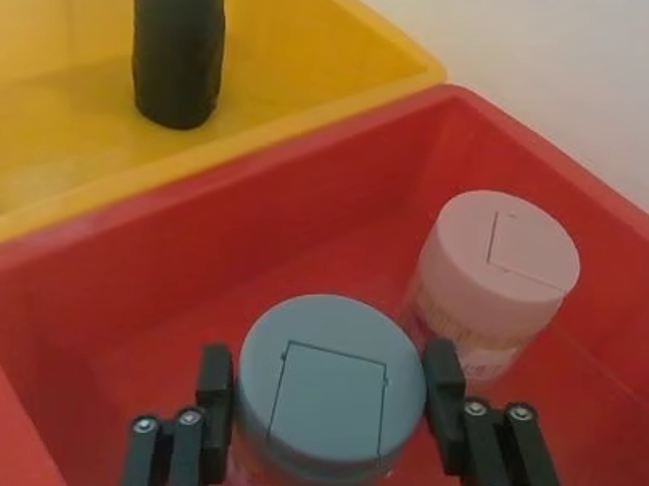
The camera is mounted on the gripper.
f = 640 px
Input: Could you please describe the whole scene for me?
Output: A gripper with black fingers is around a container with a round blue-grey lid, in or just above a red bin. Another container with a pale pink lid is in the same bin. Next to it is a yellow bin with a dark cylindrical object in it, and a pale surface shows at the upper right.
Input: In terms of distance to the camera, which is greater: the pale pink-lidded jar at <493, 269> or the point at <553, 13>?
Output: Looks like the point at <553, 13>.
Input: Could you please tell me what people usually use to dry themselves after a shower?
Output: A towel
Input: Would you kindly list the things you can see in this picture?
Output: I can see a red bin, a yellow bin, a container with a blue-grey lid, a container with a pale pink lid, a dark cylindrical object and black gripper fingers.
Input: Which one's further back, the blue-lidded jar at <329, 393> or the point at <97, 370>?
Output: The point at <97, 370> sits farther back.
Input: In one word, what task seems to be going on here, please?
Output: Sorting
